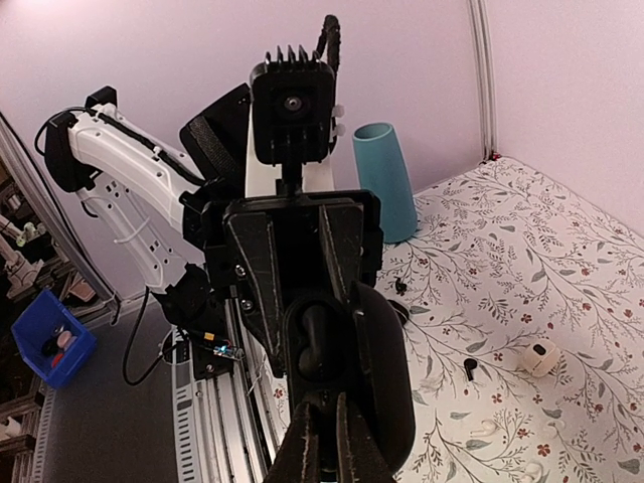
**Question:** What distance separates the point at (522, 316) from the camera?
A. 135mm
B. 438mm
C. 243mm
D. 75mm
**Answer:** B. 438mm

**Question:** what depth is the table at (564, 281) at
A. 456mm
B. 239mm
**Answer:** A. 456mm

**Question:** Quick check: how far is the table at (564, 281) from the point at (572, 395)?
A. 94mm
B. 200mm
**Answer:** B. 200mm

**Question:** Compute the norm of the vector from the point at (539, 40) to the point at (522, 316).
A. 535mm
B. 1054mm
C. 4095mm
D. 2078mm
**Answer:** A. 535mm

**Question:** which one closer to camera, the point at (490, 276) or the point at (572, 395)?
A. the point at (572, 395)
B. the point at (490, 276)
**Answer:** A. the point at (572, 395)

